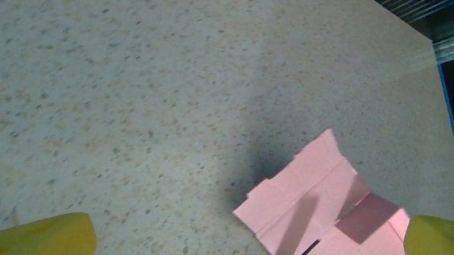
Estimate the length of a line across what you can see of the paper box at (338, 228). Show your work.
Actual span ≈ 10.9 cm
Endpoints: (270, 252), (401, 208)
Apparent span = √((401 − 270)² + (252 − 208)²) = 138 px
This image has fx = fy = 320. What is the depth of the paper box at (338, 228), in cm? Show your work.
Distance = focal length × actual span ÷ apparent span = 320 × 10.9 ÷ 138 = 25.3 cm
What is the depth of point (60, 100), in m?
0.187
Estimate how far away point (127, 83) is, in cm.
21.7
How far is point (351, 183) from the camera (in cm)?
26.9
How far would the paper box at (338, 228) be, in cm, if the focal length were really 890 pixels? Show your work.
Distance = focal length × actual span ÷ apparent span = 890 × 10.9 ÷ 138 = 70.3 cm
